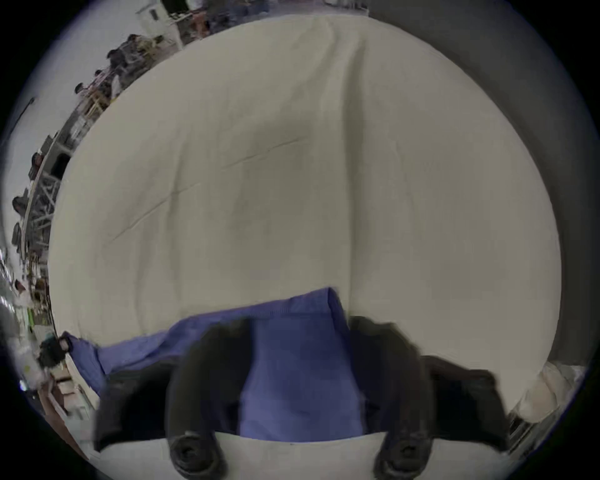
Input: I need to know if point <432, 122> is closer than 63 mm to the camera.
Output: no
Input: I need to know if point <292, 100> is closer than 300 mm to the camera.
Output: yes
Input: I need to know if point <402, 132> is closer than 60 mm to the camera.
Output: no
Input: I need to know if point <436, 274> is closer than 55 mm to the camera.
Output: no
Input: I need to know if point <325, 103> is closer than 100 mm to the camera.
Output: no
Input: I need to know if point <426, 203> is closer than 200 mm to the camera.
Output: yes
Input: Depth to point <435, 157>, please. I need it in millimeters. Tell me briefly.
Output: About 135 mm.
